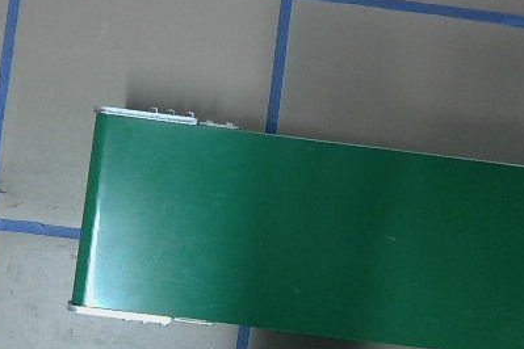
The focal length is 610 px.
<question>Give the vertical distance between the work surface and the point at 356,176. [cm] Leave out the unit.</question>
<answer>7.1</answer>
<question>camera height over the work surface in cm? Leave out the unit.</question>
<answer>54.1</answer>
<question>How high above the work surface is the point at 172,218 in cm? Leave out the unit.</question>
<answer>7.0</answer>
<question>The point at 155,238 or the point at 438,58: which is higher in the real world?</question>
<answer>point at 155,238</answer>
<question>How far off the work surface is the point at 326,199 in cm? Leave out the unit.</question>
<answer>7.1</answer>
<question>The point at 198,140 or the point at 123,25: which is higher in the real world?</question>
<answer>point at 198,140</answer>
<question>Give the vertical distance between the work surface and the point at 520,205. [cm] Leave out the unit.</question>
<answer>7.3</answer>
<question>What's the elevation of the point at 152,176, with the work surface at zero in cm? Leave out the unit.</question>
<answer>7.0</answer>
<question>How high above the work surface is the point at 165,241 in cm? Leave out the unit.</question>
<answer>7.1</answer>
